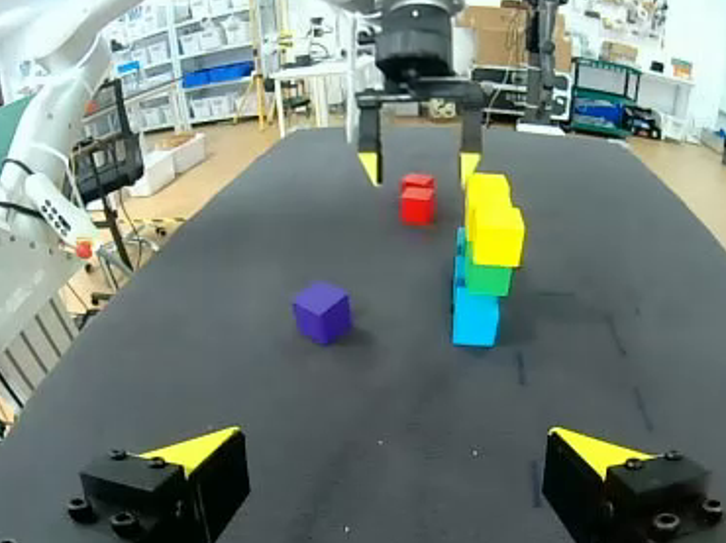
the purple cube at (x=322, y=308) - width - 4.3 centimeters
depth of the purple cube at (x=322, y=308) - 28.2 centimeters
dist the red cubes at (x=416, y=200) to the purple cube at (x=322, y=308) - 19.5 centimeters
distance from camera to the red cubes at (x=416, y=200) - 43.0 centimeters
